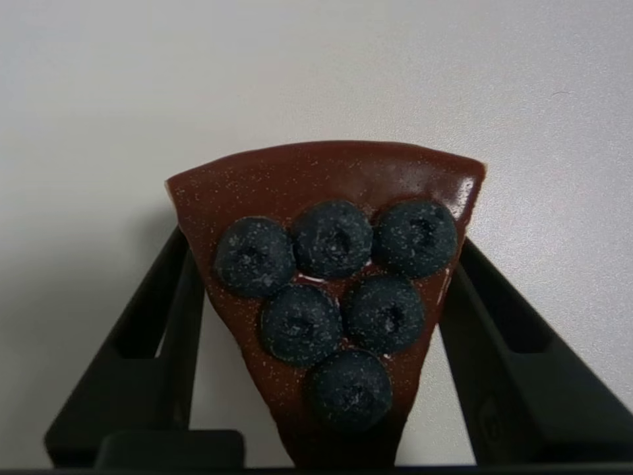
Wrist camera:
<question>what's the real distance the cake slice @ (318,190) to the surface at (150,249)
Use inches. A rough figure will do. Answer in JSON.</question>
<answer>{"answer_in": 4}</answer>
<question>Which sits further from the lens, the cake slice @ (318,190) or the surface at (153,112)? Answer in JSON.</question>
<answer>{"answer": "surface at (153,112)"}</answer>
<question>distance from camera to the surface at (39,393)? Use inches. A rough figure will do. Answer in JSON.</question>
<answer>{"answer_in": 6}</answer>
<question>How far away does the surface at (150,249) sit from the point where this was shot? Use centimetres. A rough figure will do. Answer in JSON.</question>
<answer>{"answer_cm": 15}</answer>
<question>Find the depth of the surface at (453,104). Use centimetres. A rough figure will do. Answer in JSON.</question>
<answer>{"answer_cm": 16}</answer>
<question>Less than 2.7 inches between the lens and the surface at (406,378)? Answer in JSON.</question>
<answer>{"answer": false}</answer>
